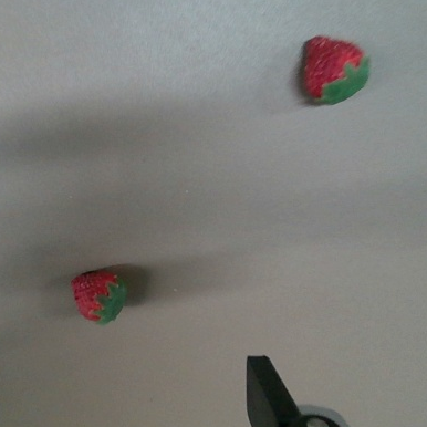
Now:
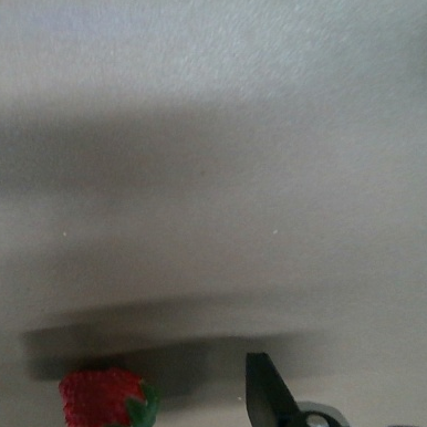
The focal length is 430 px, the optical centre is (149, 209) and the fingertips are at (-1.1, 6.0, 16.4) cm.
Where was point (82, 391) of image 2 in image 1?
[84, 282]
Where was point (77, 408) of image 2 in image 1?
[81, 290]
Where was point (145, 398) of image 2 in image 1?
[117, 283]
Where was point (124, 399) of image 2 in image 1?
[106, 285]
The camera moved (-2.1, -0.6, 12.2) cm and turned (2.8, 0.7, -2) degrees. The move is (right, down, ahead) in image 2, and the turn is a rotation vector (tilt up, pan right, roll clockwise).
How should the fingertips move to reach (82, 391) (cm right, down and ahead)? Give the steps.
Same point in image 1: (84, 282)
Lens distortion: small
Corrected for the turn = (84, 282) rotated by (-2.8, -0.7, 2) degrees = (75, 302)
Shift in y = 302 - 391 = -89 px
Pixels from centre = 302 - 209 = 93 px
Depth = (focal length · move down - pixels from centre · move ahead) / shift = (430 · (-0.6) - 93 · 12.2) / (-89) = (-258 - 1134.6) / (-89) = -1392.6 / (-89) = 15.6 cm
Right of the camera = (x - centre x) · depth / focal length = (82 - 149) · 15.6 / 430 = -2.4 cm
Down from the camera = (y - centre y) · depth / focal length = (391 - 209) · 15.6 / 430 = 6.6 cm
Offset = (right, down, depth) - fingertips = (-2.4, 6.6, 15.6) - (-1.1, 6.0, 16.4) = (-1.3, 0.6, -0.8) cm
Would the fingertips close on that exact spot? yes
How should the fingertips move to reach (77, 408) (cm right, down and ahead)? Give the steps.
Same point in image 1: (81, 290)
Lens distortion: small
Corrected for the turn = (81, 290) rotated by (-2.8, -0.7, 2) degrees = (72, 310)
Shift in y = 310 - 408 = -98 px
Pixels from centre = 310 - 209 = 101 px
Depth = (focal length · move down - pixels from centre · move ahead) / shift = (430 · (-0.6) - 101 · 12.2) / (-98) = (-258 - 1232.2) / (-98) = -1490.2 / (-98) = 15.2 cm
Right of the camera = (x - centre x) · depth / focal length = (77 - 149) · 15.2 / 430 = -2.5 cm
Down from the camera = (y - centre y) · depth / focal length = (408 - 209) · 15.2 / 430 = 7.0 cm
Offset = (right, down, depth) - fingertips = (-2.5, 7.0, 15.2) - (-1.1, 6.0, 16.4) = (-1.4, 1.0, -1.2) cm
Would the fingertips close on that exact spot? yes
